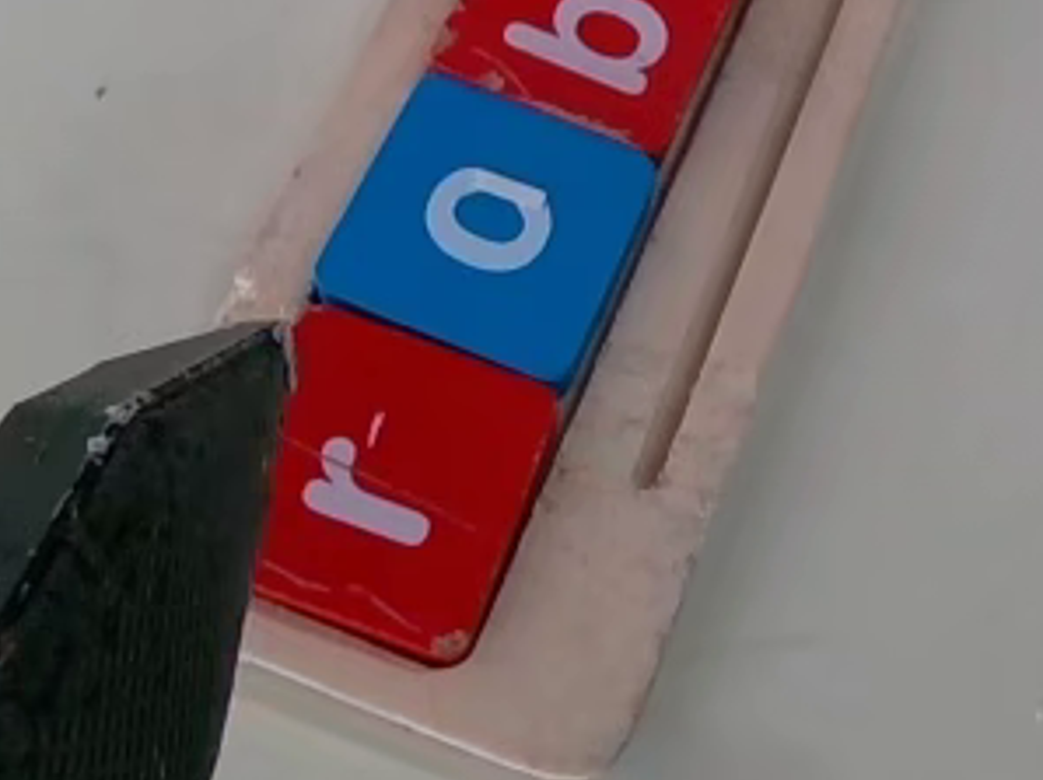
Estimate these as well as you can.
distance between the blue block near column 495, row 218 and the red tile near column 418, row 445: 0.028 m
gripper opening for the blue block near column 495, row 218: 0.032 m
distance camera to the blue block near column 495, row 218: 0.159 m
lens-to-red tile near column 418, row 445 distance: 0.148 m
